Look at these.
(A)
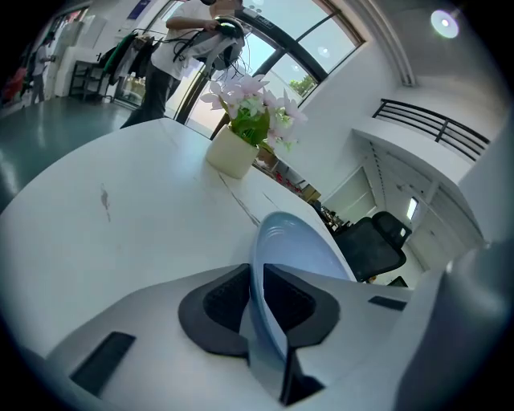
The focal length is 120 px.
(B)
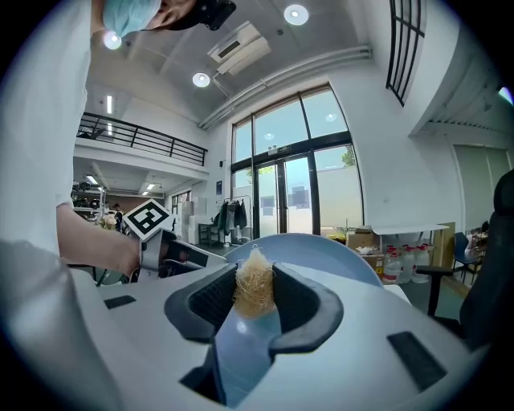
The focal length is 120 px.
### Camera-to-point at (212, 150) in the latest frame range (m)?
4.18 m

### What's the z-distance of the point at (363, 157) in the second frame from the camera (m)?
1.66 m

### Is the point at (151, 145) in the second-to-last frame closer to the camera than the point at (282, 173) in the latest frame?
yep

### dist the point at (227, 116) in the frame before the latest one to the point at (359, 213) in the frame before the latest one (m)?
5.43 m

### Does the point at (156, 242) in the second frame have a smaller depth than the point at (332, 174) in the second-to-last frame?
yep

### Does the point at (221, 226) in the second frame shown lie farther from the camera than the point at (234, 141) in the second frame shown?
nope

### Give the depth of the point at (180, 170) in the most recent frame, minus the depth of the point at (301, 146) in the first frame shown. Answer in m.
1.33 m

